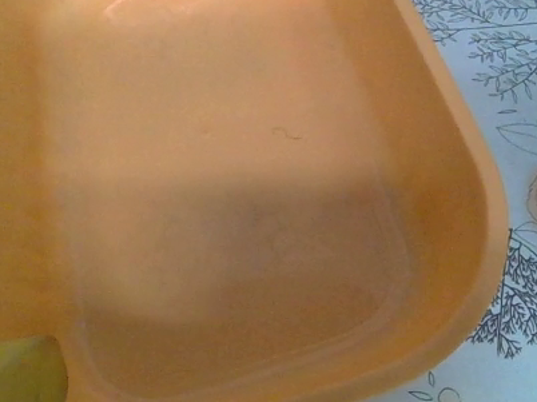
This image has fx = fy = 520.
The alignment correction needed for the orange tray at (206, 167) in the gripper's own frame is 3.9 centimetres left and 2.4 centimetres down.
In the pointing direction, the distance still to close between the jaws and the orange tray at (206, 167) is 12.8 centimetres.
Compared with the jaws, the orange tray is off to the left.
